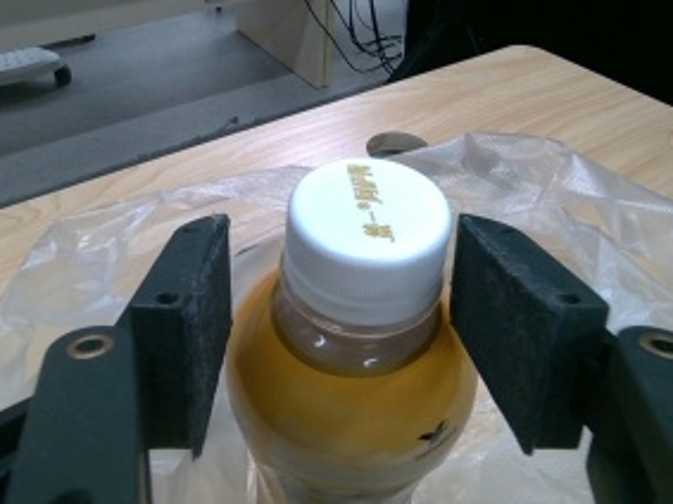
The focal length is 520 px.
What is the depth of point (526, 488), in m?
0.198
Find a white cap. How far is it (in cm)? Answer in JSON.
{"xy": [369, 217], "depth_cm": 7.7}
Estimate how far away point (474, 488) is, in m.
0.202
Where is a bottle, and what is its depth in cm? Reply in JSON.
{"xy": [353, 374], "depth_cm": 8.4}
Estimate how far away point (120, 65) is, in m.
1.800
